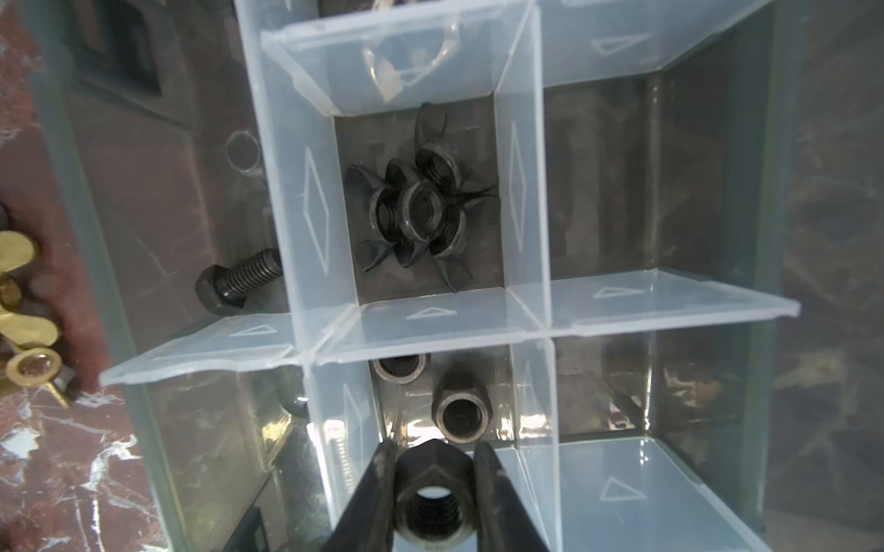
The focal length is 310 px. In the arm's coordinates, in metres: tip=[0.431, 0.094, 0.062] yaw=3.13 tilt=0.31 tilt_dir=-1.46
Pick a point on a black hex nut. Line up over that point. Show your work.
Black hex nut: pixel (433, 502)
Going straight down, the gripper lands at: (427, 457)
Gap right in the image ≈ 0.002 m
Gap up in the image ≈ -0.009 m
Image right, in the arm's axes = (cos(yaw), sin(yaw)) = (cos(3.13), sin(3.13)) = (-1.000, 0.012)
Image up, in the arm's axes = (-sin(yaw), cos(yaw)) = (-0.012, -1.000)
Move = gap right * image right + gap up * image up = 0.002 * (-1.000, 0.012) + (-0.009) * (-0.012, -1.000) = (-0.002, 0.009) m
Goal = tip + move = (0.431, 0.094) + (-0.002, 0.009) = (0.429, 0.103) m
Distance to move = sqrt((-0.002)^2 + 0.009^2) = 0.009 m
Already lined up (within 0.02 m)? 0.009 < 0.02, so yes
